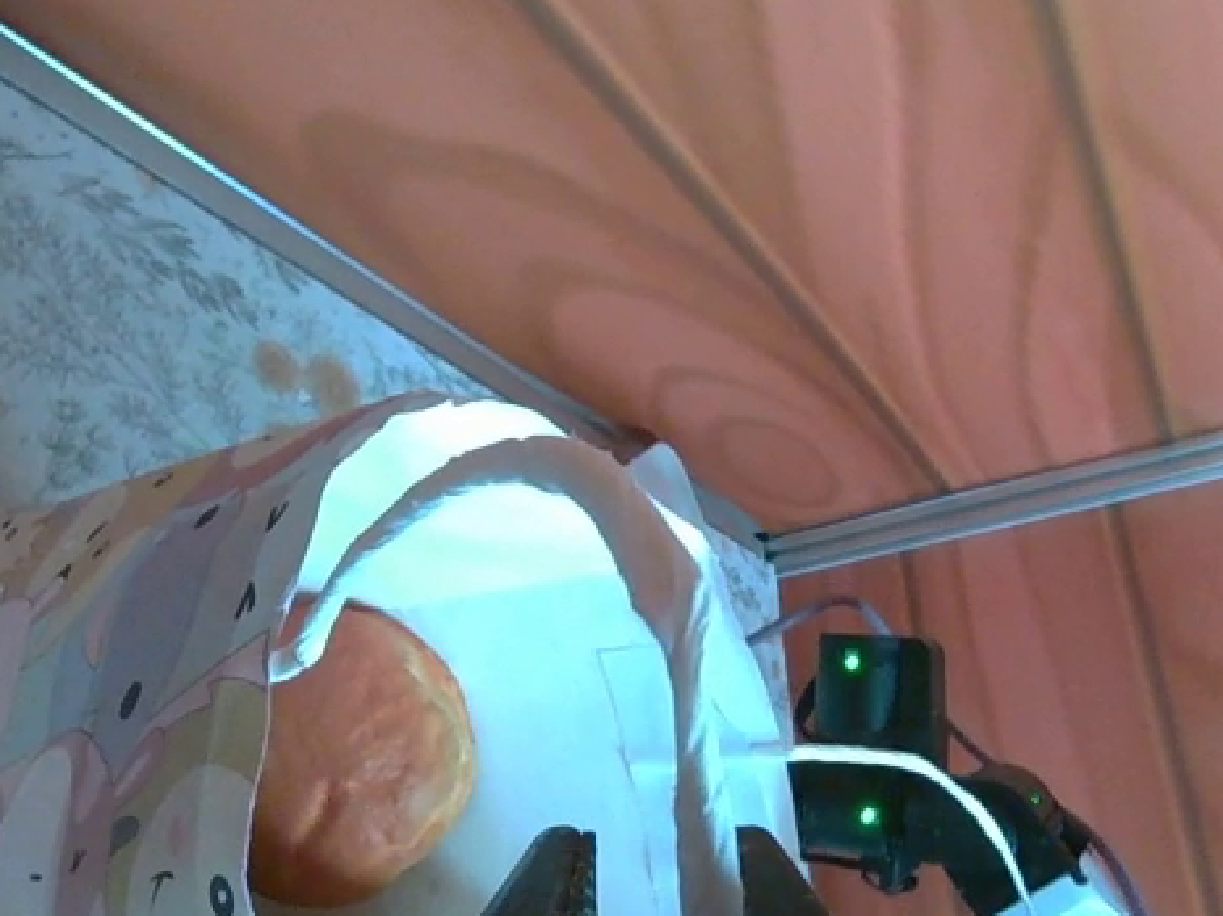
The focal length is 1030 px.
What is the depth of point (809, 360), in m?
0.786
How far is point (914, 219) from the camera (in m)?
0.631
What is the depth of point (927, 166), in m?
0.588
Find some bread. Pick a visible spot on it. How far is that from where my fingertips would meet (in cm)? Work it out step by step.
Where the fingertips would meet: pixel (654, 872), depth ≈ 9.6 cm
Bread: pixel (368, 770), depth ≈ 28.9 cm
Ahead = object depth − fingertip depth = 28.9 − 9.6 = 19.3 cm
Right of the fingertips ≈ -7.7 cm
Down from the fingertips ≈ 3.8 cm
Total distance = √(ahead² + right² + down²) = √(19.3² + (-7.7)² + 3.8²) = 21.1 cm
